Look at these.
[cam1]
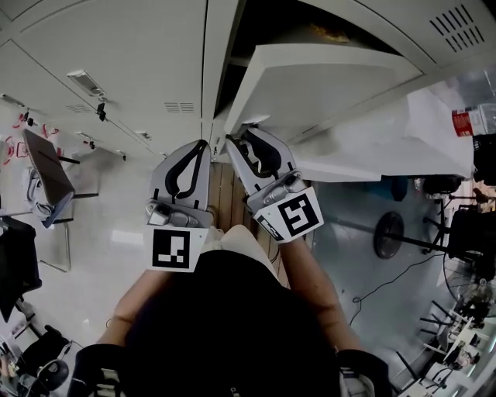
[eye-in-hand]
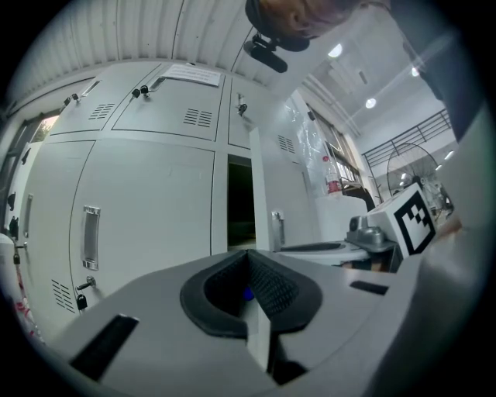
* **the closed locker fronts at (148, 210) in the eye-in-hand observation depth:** 16.3 centimeters.
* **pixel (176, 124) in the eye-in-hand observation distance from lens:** 22.6 centimeters.
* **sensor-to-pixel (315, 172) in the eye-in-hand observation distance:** 55.0 centimeters.
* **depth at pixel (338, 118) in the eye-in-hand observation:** 343.1 centimeters.
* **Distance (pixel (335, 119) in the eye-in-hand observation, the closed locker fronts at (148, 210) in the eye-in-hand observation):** 581.2 centimeters.
